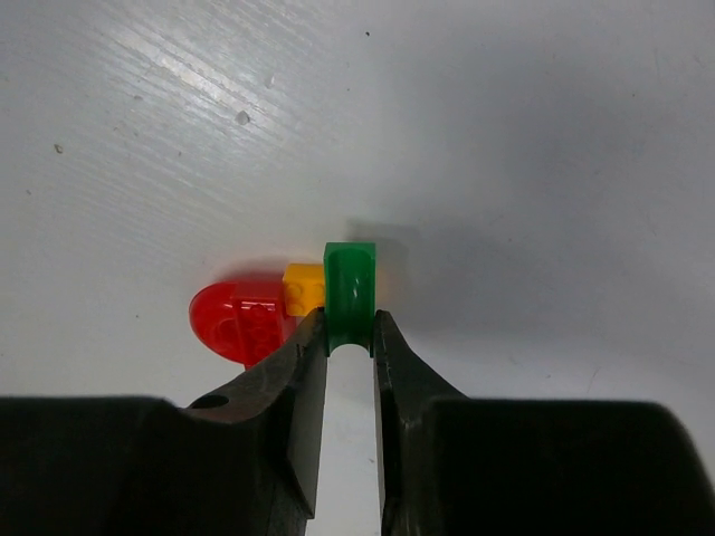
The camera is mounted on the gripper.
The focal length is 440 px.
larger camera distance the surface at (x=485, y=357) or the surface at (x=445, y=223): the surface at (x=485, y=357)
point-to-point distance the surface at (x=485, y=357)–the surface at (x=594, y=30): 11.7 cm
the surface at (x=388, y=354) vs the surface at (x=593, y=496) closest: the surface at (x=593, y=496)
